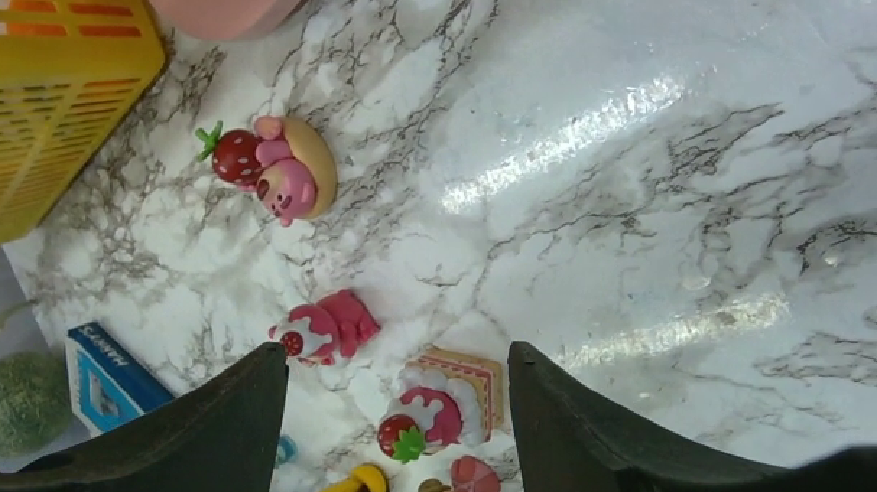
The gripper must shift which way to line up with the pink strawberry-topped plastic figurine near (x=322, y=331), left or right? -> The answer is left.
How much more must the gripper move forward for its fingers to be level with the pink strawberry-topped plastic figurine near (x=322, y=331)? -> Roughly 10.1 centimeters.
